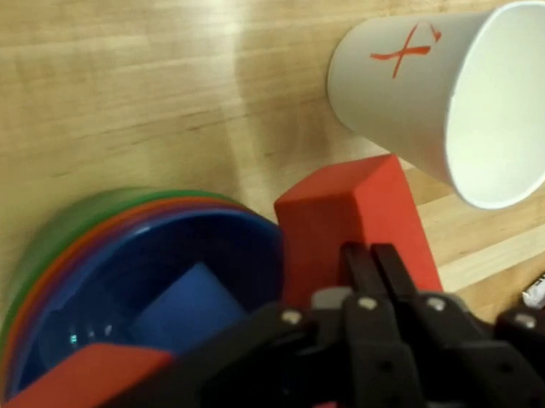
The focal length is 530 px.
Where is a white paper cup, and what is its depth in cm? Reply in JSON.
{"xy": [458, 85], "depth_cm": 17.9}
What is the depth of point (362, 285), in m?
0.137
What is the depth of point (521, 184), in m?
0.224
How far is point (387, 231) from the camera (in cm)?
17.0
